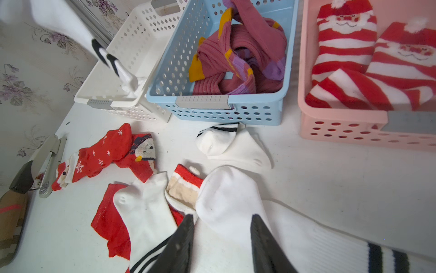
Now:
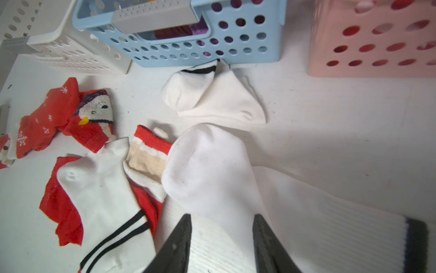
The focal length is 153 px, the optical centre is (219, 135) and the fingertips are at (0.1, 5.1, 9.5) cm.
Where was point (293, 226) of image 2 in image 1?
[291, 247]
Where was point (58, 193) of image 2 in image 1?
[107, 213]
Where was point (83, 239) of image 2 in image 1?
[131, 251]
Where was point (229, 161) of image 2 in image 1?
[245, 195]
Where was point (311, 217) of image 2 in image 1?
[304, 241]
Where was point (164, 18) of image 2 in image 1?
[209, 106]
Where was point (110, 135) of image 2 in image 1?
[153, 169]
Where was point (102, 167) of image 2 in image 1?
[146, 194]
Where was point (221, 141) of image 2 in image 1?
[239, 179]
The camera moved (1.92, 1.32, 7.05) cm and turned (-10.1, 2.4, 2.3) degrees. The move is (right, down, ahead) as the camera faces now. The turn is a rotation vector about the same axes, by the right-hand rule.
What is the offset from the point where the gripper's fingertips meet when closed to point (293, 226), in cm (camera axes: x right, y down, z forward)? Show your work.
In image 1: (291, 247)
Lens distortion: small, but non-square pixels can throw off triangulation
Depth by eye ≈ 12.6 cm
Right of the camera ≈ 6.1 cm
Down from the camera ≈ 7.0 cm
From the fingertips = (right, down, depth) − fingertips = (6.1, 7.0, 12.6) − (0.1, 5.1, 9.5) = (6.0, 1.9, 3.1) cm
Would closing now pinch that exact spot? no
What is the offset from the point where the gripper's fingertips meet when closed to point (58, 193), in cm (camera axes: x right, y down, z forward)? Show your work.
In image 1: (107, 213)
Lens distortion: small
With the camera's turn undone = (107, 213) rotated by (10.1, -2.4, -2.3) degrees = (108, 188)
Shift in x = 108 − 58 = 50 px
Pixels from centre = 108 − 219 = -111 px
Depth = (focal length × move right − pixels from centre × move ahead) / shift = (153 × 1.92 − (-111) × 7.05) / 50 = (293.76 − (-782.55)) / 50 = 1076.31 / 50 = 21.5 cm
Right of the camera ≈ -22.8 cm
Down from the camera ≈ 7.6 cm
From the fingertips = (right, down, depth) − fingertips = (-22.8, 7.6, 21.5) − (0.1, 5.1, 9.5) = (-22.9, 2.5, 12.0) cm
Would closing now pinch that exact spot? no
